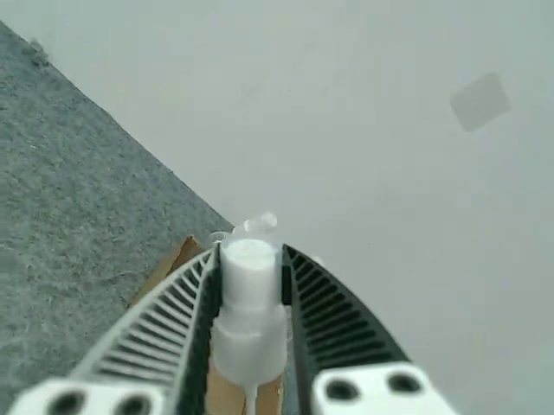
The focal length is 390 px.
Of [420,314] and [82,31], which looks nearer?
[82,31]

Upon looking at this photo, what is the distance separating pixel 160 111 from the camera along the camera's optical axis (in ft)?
1.700

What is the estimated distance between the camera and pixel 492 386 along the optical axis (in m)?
0.802

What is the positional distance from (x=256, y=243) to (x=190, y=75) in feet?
1.383

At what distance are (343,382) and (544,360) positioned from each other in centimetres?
89.5

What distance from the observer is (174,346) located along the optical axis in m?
0.089

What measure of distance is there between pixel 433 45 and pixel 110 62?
39.6 centimetres

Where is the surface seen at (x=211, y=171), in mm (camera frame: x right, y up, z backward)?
(-93, 53, -562)

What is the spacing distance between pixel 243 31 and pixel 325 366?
1.506 feet

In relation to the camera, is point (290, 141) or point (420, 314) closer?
point (290, 141)

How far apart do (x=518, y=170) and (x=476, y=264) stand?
0.170 m

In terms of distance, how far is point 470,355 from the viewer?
0.754 meters

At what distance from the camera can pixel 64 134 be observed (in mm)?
429

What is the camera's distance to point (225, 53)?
481 millimetres

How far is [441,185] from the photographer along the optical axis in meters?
0.570

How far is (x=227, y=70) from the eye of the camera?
491mm

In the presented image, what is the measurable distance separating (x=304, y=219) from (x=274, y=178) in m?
0.083

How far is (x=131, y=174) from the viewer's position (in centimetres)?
48.3

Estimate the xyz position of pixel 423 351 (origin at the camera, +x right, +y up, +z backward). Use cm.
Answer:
(28.0, -27.3, -74.9)

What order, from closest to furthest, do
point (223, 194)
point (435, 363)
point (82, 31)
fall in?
point (82, 31) → point (223, 194) → point (435, 363)

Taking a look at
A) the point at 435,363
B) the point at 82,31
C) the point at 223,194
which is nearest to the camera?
the point at 82,31

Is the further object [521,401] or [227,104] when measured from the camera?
[521,401]

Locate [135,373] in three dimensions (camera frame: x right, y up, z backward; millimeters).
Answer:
(-28, -33, -79)
